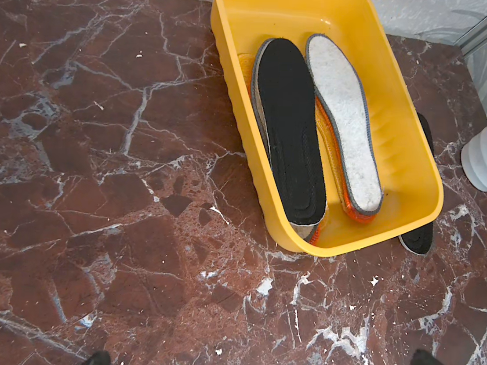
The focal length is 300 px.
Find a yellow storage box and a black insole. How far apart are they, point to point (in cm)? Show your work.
Yellow storage box: at (292, 0), depth: about 43.2 cm
Black insole: at (283, 81), depth: about 37.4 cm
Gap in the image plane: about 13.4 cm
Depth gap = 43.2 - 37.4 = 5.8 cm
Total distance = sqrt(gap in the image plane^2 + depth gap^2) = sqrt(13.4^2 + 5.8^2) = 14.6 cm
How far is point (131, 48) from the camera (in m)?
0.35
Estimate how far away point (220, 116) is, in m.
0.37
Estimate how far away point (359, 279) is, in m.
0.39
